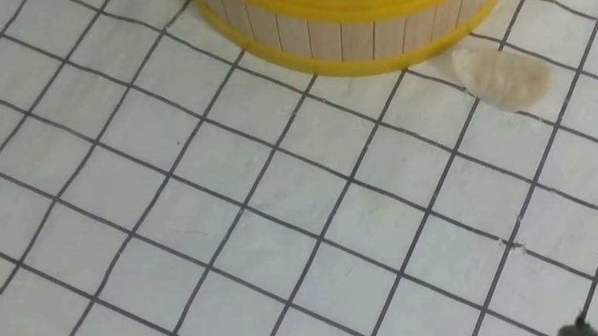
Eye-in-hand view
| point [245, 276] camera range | 371 mm |
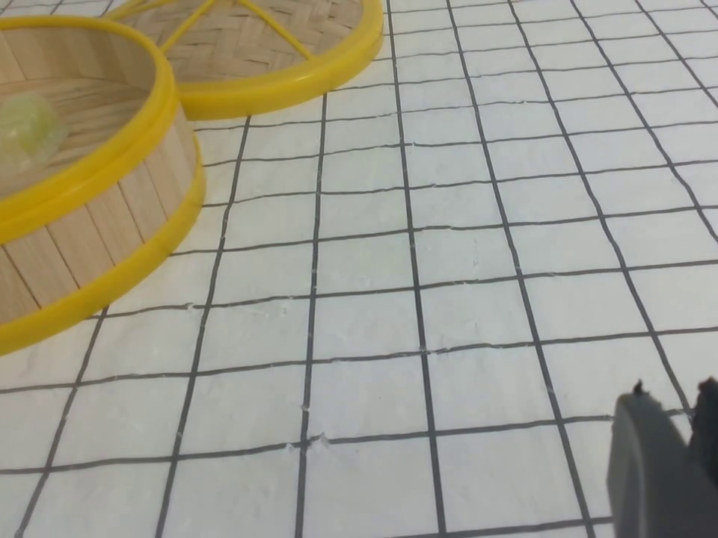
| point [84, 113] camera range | 415 mm |
